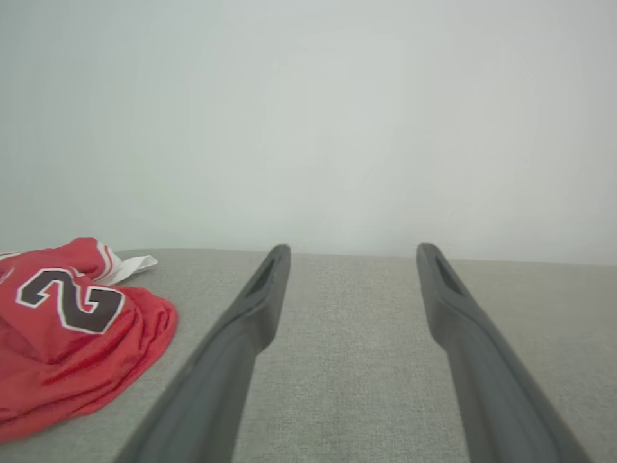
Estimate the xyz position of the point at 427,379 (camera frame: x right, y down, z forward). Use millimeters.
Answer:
(97, 121, 239)

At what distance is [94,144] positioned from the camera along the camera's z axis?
0.58 meters

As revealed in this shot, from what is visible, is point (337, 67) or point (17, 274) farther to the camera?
point (337, 67)

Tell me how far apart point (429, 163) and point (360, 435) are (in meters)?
0.47

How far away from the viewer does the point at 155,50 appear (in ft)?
1.71

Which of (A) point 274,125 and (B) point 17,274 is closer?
(B) point 17,274

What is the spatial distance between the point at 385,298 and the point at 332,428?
0.16 m

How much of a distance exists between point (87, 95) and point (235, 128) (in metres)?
0.24

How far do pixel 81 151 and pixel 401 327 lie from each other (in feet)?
2.00

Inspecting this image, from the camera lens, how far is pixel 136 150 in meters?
0.58

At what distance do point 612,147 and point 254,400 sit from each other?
73.1 centimetres

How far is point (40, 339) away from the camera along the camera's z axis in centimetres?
25.7

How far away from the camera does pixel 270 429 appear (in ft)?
0.69

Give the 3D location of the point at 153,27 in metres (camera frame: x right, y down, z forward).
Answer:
(-0.237, -0.313, 0.510)

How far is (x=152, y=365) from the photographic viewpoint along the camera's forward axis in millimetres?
267

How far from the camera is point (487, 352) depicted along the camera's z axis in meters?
0.06

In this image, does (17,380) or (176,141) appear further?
(176,141)

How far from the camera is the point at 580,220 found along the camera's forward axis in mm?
561

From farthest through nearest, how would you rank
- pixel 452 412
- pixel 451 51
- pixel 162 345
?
pixel 451 51 > pixel 162 345 > pixel 452 412

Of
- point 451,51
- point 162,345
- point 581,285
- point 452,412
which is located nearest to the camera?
point 452,412

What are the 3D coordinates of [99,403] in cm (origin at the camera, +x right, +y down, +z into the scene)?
(-15.1, 12.5, 23.4)

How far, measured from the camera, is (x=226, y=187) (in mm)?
590

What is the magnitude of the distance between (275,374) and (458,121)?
0.50 meters
